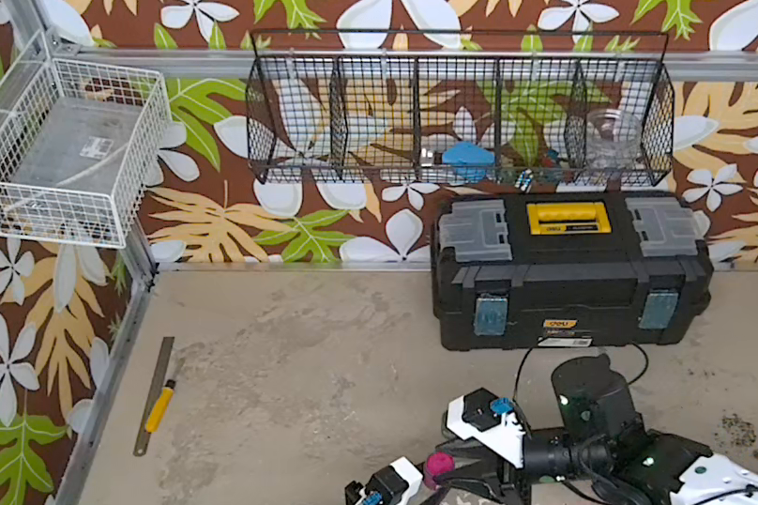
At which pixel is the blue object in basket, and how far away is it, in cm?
(473, 161), 95.9 cm
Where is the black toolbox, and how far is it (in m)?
(509, 269), 0.986 m
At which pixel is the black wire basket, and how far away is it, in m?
(421, 108), 0.986 m
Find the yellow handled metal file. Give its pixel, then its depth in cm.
(164, 390), 105.5 cm
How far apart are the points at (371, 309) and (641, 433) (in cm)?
61.3
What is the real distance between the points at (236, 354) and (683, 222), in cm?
73.7
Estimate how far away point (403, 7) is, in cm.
90.6
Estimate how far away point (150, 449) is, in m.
1.003
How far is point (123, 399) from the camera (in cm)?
107.4
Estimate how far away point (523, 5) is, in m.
0.904
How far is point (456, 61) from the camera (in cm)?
93.4
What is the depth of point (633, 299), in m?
1.012
